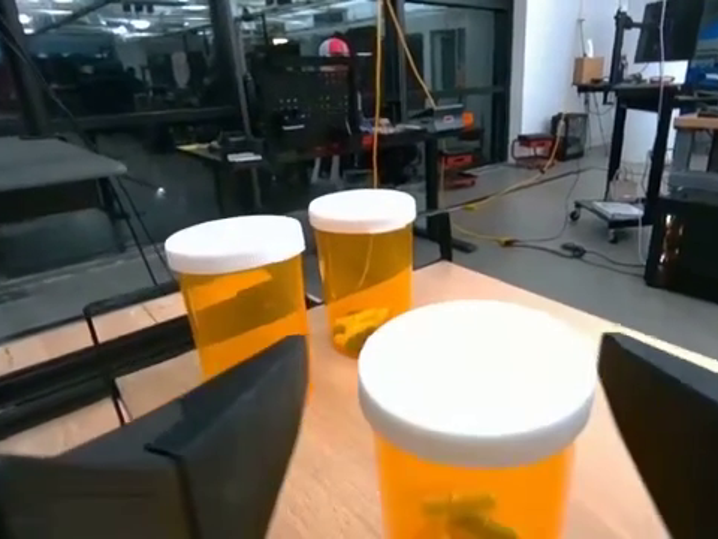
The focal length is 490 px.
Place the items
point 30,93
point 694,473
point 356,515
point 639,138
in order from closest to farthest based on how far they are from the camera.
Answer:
point 694,473 → point 356,515 → point 30,93 → point 639,138

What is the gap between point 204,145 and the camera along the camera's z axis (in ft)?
8.196

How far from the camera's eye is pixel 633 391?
0.086 metres

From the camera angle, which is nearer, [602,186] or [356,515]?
[356,515]

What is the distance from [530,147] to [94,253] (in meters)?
3.842

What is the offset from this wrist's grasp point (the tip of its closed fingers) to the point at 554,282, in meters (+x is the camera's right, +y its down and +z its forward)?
(1.015, 0.048, 2.359)

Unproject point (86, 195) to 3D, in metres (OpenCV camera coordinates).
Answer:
(-0.405, -0.111, 0.772)

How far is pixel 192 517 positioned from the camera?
6.4 centimetres

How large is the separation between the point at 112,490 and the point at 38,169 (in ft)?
2.967

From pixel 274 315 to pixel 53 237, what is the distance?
3619mm

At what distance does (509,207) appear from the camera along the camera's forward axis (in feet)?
12.296

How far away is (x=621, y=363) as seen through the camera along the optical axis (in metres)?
0.091

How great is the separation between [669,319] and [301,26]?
9.953 ft

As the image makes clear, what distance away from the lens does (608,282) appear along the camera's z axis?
2.424 meters

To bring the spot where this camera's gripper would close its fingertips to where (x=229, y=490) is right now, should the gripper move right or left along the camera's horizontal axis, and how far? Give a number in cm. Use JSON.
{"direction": "left", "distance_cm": 4.2}

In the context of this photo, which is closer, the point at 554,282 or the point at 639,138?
the point at 554,282

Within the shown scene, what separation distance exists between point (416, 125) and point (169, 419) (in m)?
2.780

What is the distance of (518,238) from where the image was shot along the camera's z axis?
3101mm

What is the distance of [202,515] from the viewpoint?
2.61 inches

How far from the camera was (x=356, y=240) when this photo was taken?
0.204 meters

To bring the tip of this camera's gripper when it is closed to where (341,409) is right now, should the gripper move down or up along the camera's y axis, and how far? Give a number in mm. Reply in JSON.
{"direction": "down", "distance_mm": 33}

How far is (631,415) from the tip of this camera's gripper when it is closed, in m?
0.037

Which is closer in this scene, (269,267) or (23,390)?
(269,267)

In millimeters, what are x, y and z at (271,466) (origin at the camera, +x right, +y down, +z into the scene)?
(-15, 35, 87)

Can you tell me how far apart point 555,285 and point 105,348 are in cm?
231.2

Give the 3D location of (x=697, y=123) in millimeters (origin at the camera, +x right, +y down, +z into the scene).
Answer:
(1734, -749, 2278)

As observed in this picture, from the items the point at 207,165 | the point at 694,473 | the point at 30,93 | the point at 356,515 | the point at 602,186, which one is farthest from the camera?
the point at 602,186
